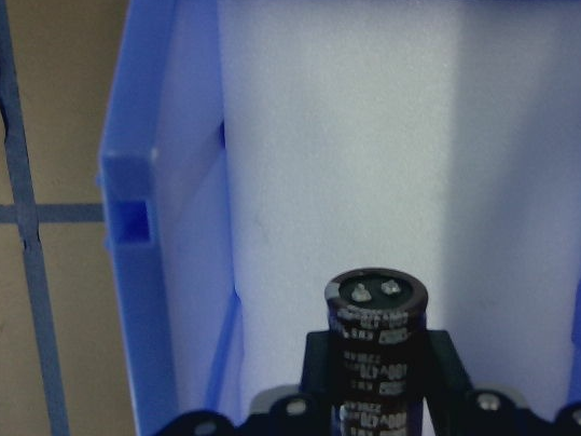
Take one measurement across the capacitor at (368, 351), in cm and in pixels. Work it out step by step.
Real size ≈ 2.4 cm
Edge pixels: (331, 351), (416, 351)
Size in pixels = 416 - 331 = 85 px
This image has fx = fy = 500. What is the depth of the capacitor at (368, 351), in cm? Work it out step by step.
Distance = focal length · real size / size in pixels = 500 · 2.4 / 85 = 14.1 cm
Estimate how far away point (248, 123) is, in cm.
23.4
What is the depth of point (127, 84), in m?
0.129
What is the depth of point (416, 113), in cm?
24.3
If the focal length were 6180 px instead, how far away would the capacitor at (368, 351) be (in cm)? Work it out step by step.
Distance = focal length · real size / size in pixels = 6180 · 2.4 / 85 = 174.5 cm
